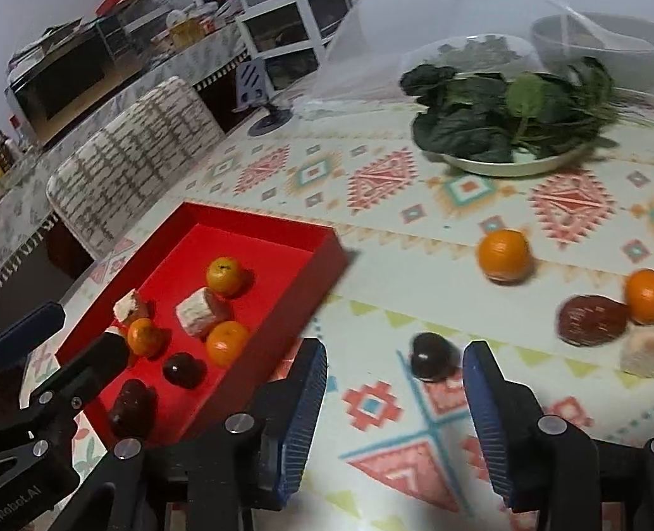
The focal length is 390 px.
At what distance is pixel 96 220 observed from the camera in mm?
672

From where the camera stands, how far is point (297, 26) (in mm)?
1328

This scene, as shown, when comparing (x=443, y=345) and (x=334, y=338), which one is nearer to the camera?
(x=443, y=345)

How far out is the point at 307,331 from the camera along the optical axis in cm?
27.9

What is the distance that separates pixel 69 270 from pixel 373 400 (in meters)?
1.703

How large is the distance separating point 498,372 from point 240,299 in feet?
0.864

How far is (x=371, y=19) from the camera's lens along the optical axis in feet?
1.530

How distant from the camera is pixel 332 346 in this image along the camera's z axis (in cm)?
26.1

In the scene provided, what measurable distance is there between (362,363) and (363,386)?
0.056ft

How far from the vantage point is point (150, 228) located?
51.1 centimetres

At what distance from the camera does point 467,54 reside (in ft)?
1.438

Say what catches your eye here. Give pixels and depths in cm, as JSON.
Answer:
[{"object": "pale cube", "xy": [646, 349], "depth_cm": 14.2}, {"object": "small orange", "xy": [649, 296], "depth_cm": 15.8}, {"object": "dark plum", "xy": [432, 356], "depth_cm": 20.4}, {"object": "patterned tablecloth", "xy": [622, 409], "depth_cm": 15.2}]

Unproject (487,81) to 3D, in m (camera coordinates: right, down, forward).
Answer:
(0.142, -0.169, 0.304)

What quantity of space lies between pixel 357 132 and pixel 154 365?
0.353 metres

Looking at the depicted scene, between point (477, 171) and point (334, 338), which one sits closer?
point (334, 338)

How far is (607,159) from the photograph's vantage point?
274 millimetres

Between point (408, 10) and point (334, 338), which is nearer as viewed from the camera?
point (334, 338)

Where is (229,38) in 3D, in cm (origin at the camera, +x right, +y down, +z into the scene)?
(-45.9, -96.5, 144.4)
